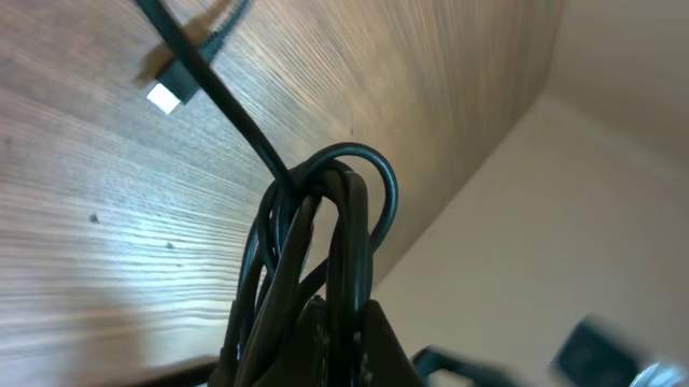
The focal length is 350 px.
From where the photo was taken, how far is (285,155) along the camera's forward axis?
310 mm

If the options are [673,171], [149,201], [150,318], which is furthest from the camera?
[673,171]

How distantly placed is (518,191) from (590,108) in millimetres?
216

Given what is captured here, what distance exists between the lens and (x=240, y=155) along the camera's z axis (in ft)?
0.893

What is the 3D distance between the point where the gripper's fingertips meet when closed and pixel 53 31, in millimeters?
174

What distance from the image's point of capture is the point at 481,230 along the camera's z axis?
0.779 metres

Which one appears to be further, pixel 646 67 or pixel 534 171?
pixel 534 171

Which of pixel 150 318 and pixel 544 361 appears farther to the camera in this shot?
pixel 544 361

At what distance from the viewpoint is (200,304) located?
1.199ft

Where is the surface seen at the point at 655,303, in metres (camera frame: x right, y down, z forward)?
(0.569, 0.200, 0.634)

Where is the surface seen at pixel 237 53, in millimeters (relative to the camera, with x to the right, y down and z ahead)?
(-67, -88, 216)

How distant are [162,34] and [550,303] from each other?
30.96 inches

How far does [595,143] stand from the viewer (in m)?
0.725

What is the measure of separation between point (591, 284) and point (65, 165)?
2.705 feet

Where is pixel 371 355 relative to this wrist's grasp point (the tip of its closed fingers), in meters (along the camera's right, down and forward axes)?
(0.006, -0.004, -0.031)

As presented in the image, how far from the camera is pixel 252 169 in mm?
291

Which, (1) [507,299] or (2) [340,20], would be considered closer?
(2) [340,20]

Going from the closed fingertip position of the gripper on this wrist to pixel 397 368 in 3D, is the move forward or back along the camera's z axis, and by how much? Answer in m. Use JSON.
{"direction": "back", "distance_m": 0.036}

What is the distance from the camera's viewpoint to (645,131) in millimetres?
648

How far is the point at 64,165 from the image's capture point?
7.38 inches

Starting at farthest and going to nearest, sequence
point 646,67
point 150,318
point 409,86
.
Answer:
point 646,67 > point 409,86 > point 150,318

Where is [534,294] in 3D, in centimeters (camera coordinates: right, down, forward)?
(38.8, 20.4, 71.1)

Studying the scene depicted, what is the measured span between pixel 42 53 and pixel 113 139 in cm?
5.4

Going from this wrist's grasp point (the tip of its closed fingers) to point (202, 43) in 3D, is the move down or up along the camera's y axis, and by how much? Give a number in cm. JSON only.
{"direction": "up", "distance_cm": 12.0}

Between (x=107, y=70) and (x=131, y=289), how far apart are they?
18.6 centimetres

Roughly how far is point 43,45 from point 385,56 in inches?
9.69

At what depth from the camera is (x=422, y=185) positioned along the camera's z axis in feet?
1.990
